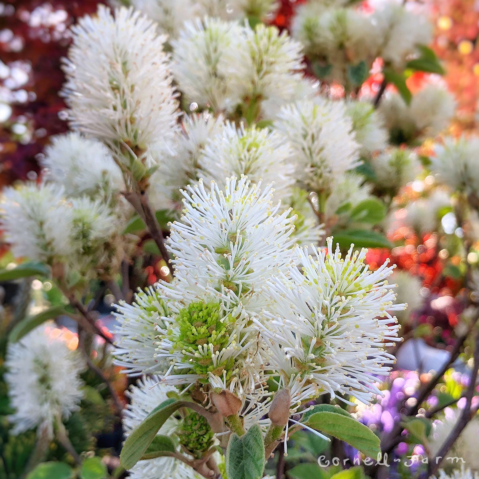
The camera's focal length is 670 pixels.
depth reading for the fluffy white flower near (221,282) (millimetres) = 164
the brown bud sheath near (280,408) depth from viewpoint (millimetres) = 158
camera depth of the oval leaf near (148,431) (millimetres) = 169
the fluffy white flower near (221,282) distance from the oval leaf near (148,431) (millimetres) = 43
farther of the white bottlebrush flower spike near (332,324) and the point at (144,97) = point at (144,97)
